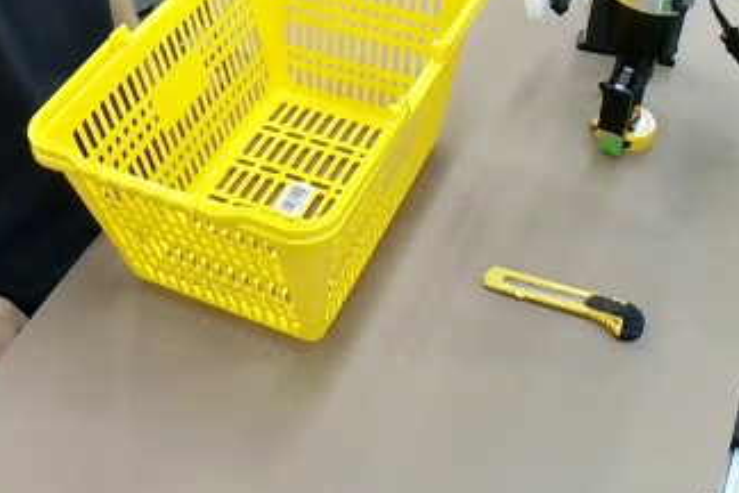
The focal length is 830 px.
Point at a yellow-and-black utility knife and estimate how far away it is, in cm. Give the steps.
Location: (614, 316)
Opposite edges: (491, 269), (642, 328)
Size in pixels = sqrt((642 - 491)**2 + (328 - 269)**2) = 162 px
Physical size ~ 14.1 cm
Depth = focal length * physical size / size in pixels = 830 * 14.1 / 162 = 72.2 cm
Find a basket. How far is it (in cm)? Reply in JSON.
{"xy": [245, 140], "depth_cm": 81.3}
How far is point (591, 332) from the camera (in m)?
0.695
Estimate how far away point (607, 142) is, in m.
0.795
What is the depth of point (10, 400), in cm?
63.8
